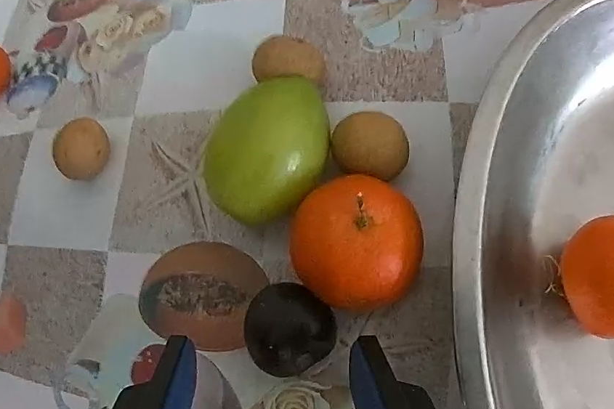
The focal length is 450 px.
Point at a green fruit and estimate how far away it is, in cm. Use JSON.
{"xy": [268, 142], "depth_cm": 13.1}
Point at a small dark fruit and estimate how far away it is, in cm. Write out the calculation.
Location: (288, 329)
Edges: (262, 289), (312, 366)
Span in pixels = √((312 − 262)² + (366 − 289)²) = 92 px
Real span ≈ 2.8 cm
Distance = focal length × real span ÷ span in pixels = 450 × 2.8 ÷ 92 = 13.7 cm
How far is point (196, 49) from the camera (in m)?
0.189
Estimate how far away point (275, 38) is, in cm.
15.5
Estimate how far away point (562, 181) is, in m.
0.131
